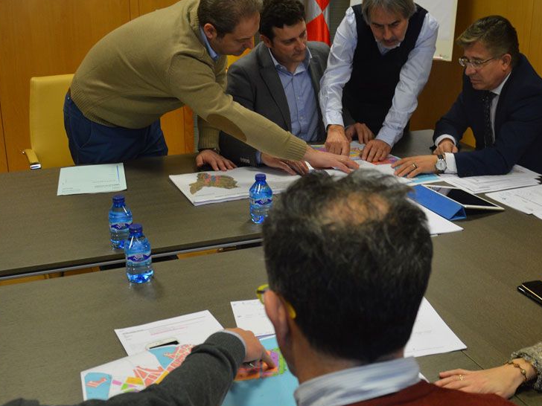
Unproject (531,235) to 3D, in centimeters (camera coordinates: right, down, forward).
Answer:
(86, 11, 220)

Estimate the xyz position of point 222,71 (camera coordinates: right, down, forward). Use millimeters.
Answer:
(-207, -569, 2930)

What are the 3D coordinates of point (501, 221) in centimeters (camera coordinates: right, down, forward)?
(80, 7, 232)

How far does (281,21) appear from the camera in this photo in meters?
2.92

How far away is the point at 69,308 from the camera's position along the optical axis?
176cm

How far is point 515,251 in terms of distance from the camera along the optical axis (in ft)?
6.81

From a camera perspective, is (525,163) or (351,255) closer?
(351,255)

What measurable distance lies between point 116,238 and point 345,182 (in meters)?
1.31

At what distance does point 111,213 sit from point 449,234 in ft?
3.62

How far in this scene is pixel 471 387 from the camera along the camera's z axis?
4.58ft

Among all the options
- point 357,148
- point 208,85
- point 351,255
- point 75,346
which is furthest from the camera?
point 357,148

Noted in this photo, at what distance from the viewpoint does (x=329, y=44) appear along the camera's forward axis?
209 inches

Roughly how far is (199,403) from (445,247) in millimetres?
1129

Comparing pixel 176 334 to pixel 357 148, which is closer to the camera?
pixel 176 334

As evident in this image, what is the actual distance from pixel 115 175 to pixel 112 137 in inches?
13.0

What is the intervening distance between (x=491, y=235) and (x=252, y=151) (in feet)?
3.64

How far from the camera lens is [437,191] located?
102 inches

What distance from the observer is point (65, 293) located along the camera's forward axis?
1841 mm

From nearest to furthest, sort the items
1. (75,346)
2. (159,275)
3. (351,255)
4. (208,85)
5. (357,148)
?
1. (351,255)
2. (75,346)
3. (159,275)
4. (208,85)
5. (357,148)

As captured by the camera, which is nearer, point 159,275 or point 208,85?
point 159,275

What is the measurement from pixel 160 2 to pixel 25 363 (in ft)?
12.7

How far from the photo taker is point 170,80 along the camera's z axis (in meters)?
2.63

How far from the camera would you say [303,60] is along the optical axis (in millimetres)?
3301
